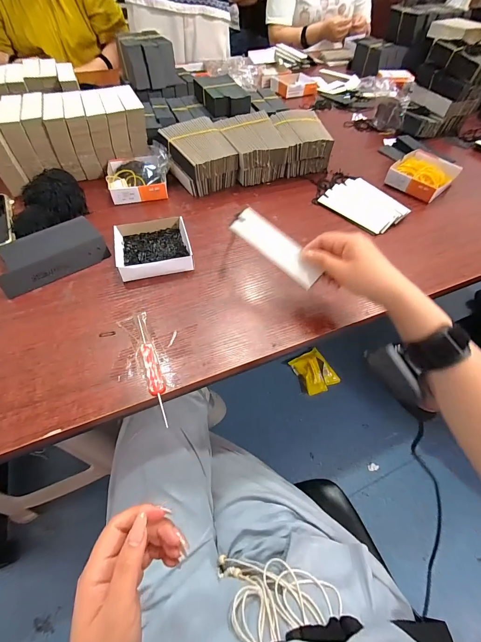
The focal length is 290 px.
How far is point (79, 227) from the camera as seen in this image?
0.434 meters

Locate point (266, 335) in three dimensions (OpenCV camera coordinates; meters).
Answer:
(0.033, 0.018, 0.357)

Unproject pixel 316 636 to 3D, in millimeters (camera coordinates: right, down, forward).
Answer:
(71, 294, 267)

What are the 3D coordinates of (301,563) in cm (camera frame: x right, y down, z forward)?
(7.3, 28.8, 33.9)

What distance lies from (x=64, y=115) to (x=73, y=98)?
7.9 centimetres

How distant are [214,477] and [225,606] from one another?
145 millimetres

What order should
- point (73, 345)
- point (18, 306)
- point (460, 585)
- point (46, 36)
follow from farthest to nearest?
point (46, 36) → point (460, 585) → point (18, 306) → point (73, 345)

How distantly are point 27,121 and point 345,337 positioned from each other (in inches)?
41.83

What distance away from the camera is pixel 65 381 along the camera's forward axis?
0.320 meters

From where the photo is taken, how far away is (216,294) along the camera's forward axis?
0.395 meters

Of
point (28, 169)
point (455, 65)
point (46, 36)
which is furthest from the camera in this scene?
point (46, 36)

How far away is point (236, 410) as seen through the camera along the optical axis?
0.983 meters

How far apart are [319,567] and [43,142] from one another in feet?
2.535

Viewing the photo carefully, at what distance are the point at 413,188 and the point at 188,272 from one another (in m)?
0.456

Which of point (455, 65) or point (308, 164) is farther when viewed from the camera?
point (455, 65)

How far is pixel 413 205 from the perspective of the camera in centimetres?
54.4

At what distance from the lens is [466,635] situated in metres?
0.722

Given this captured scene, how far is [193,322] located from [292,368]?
81.0 centimetres

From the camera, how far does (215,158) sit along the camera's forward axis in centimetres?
49.6

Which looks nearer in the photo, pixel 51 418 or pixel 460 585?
pixel 51 418

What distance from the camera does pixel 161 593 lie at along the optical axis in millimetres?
324

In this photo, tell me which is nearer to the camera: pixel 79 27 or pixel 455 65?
pixel 455 65

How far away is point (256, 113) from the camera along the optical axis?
0.571 meters
